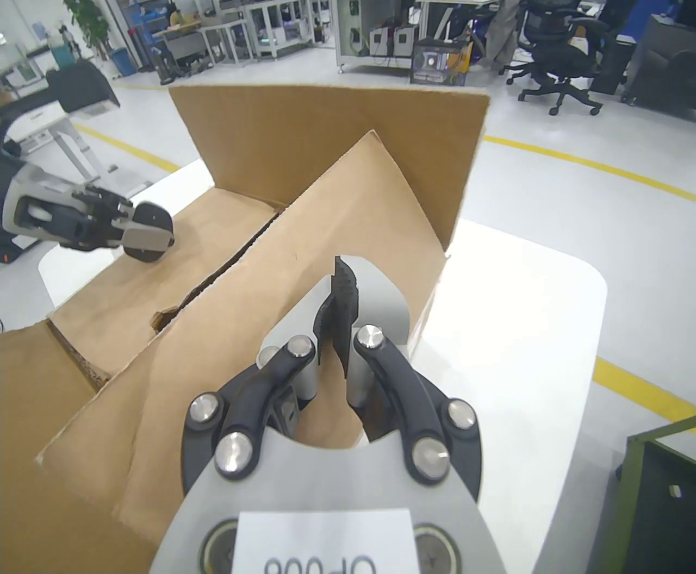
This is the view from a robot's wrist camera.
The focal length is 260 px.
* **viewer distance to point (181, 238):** 11.4 inches
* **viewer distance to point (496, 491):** 9.7 inches
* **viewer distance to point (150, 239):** 9.9 inches
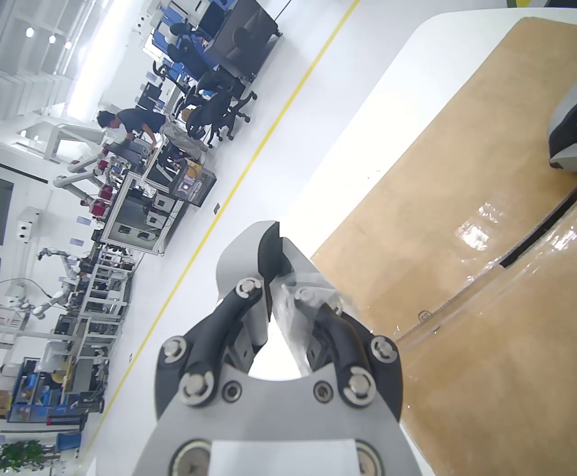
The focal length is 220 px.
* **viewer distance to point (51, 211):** 170.7 inches
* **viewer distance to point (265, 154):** 83.3 inches
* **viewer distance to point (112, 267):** 177.3 inches
